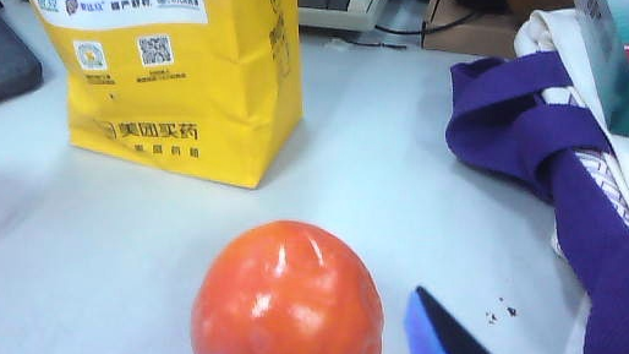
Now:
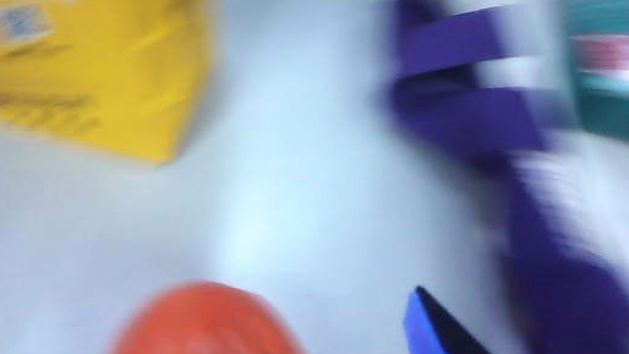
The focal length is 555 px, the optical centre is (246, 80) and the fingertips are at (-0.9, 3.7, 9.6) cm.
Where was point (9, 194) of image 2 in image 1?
[123, 208]
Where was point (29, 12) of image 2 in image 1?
[160, 43]
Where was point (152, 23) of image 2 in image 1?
[251, 46]
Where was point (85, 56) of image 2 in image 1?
[196, 83]
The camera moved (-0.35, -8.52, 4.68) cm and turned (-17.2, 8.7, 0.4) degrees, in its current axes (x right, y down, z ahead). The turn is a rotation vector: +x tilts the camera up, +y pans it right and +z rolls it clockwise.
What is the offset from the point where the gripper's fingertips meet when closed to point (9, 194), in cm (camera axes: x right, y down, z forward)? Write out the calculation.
Same point in image 1: (123, 208)
Lens distortion: small
Corrected for the turn = (123, 208) rotated by (17.2, -8.7, -0.4) degrees = (35, 42)
Parallax in y = 42 - 194 = -152 px
Pixels from centre = 42 - 80 = -38 px
Depth = (focal length · move down - pixels from centre · move ahead) / parallax = (555 · (-8.52) - (-38) · 4.68) / (-152) = (-4728.6 - (-177.84)) / (-152) = -4550.76 / (-152) = 29.9 cm
Right of the camera = (x - centre x) · depth / focal length = (9 - 246) · 29.9 / 555 = -12.8 cm
Down from the camera = (y - centre y) · depth / focal length = (194 - 80) · 29.9 / 555 = 6.1 cm
Offset = (right, down, depth) - fingertips = (-12.8, 6.1, 29.9) - (-0.9, 3.7, 9.6) = (-11.9, 2.4, 20.3) cm
Between the fingers? no
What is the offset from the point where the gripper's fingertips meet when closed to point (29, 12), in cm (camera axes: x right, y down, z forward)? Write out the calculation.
Same point in image 1: (160, 43)
Lens distortion: small
Corrected for the turn = (160, 43) rotated by (17.2, -8.7, -0.4) degrees = (60, -137)
Parallax in y = -137 - 12 = -149 px
Pixels from centre = -137 - 80 = -217 px
Depth = (focal length · move down - pixels from centre · move ahead) / parallax = (555 · (-8.52) - (-217) · 4.68) / (-149) = (-4728.6 - (-1015.56)) / (-149) = -3713.04 / (-149) = 24.9 cm
Right of the camera = (x - centre x) · depth / focal length = (29 - 246) · 24.9 / 555 = -9.7 cm
Down from the camera = (y - centre y) · depth / focal length = (12 - 80) · 24.9 / 555 = -3.1 cm
Offset = (right, down, depth) - fingertips = (-9.7, -3.1, 24.9) - (-0.9, 3.7, 9.6) = (-8.8, -6.8, 15.3) cm
Between the fingers? no
